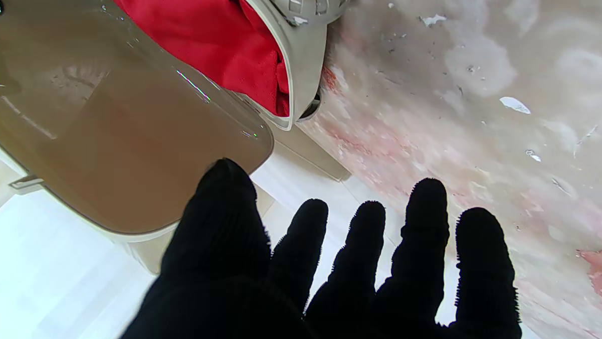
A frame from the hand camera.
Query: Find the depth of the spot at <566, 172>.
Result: 16.7 centimeters.
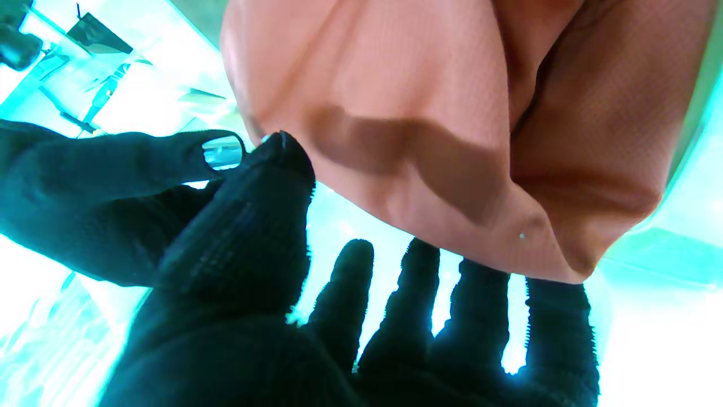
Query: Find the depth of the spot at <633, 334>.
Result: 24.5 centimeters.
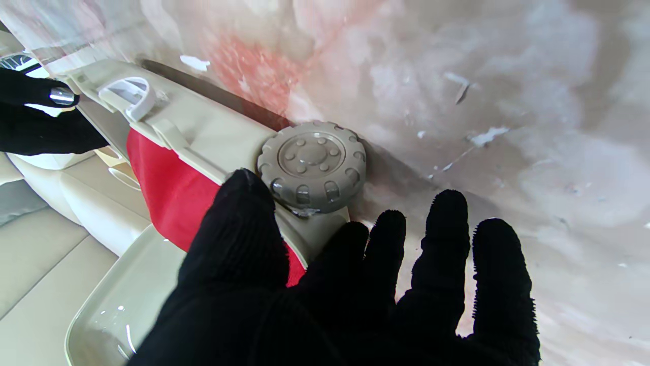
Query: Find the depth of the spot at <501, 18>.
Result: 8.4 centimeters.
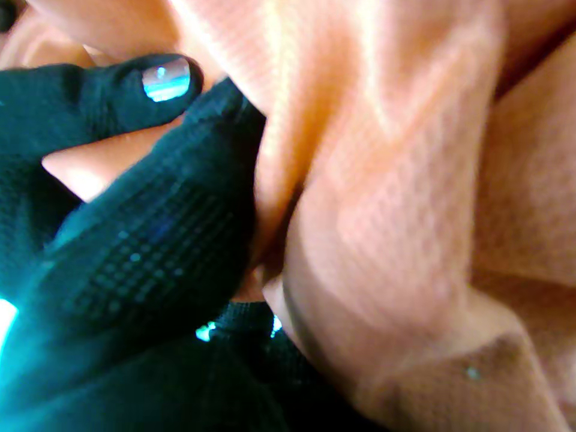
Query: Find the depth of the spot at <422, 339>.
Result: 5.7 centimeters.
